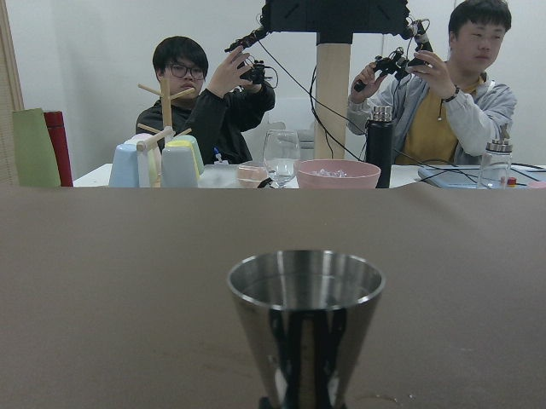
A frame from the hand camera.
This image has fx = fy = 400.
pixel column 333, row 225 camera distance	54 cm
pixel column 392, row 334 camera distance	32 cm
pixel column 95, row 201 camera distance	63 cm
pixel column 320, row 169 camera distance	98 cm
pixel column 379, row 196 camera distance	67 cm
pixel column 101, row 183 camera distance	112 cm
